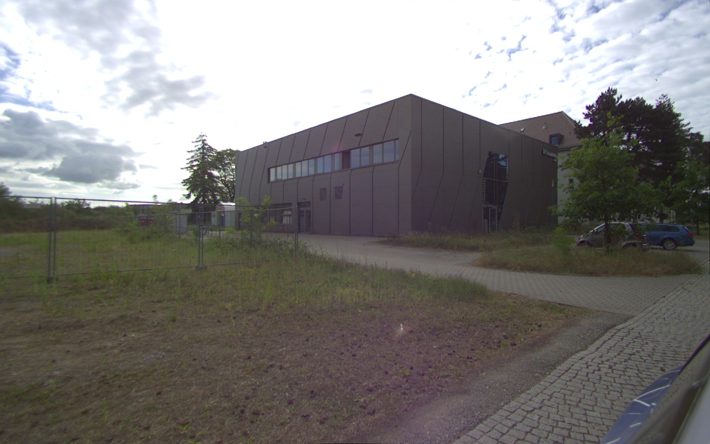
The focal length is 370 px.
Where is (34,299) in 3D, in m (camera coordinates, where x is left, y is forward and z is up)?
(5.83, 6.78, -1.44)

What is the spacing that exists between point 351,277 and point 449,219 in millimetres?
21216

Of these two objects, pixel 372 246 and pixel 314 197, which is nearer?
pixel 372 246

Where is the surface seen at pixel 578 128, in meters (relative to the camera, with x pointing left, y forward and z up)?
(-30.38, 48.87, 11.48)

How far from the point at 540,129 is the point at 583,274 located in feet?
191

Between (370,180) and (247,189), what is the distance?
853 inches

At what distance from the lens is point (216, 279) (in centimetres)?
899

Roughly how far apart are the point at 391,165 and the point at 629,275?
727 inches

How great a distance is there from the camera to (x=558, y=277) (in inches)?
384

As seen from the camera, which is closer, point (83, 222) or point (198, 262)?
point (198, 262)

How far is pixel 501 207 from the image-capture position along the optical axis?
3445cm

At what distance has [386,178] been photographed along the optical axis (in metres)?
27.6

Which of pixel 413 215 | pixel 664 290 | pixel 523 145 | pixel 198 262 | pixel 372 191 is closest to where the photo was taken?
pixel 664 290

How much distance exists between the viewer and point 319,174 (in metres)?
34.1

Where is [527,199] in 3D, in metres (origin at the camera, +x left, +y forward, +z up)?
(-18.37, 38.01, 1.83)

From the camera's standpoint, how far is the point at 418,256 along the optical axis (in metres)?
15.0

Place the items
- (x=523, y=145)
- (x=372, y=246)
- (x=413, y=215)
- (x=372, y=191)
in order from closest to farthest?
(x=372, y=246), (x=413, y=215), (x=372, y=191), (x=523, y=145)

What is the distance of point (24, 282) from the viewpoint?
8514 mm

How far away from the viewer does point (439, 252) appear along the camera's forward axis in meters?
16.1

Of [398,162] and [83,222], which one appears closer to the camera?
[398,162]

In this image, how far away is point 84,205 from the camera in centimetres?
7577

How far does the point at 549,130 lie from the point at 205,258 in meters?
61.8

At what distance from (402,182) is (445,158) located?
451 cm
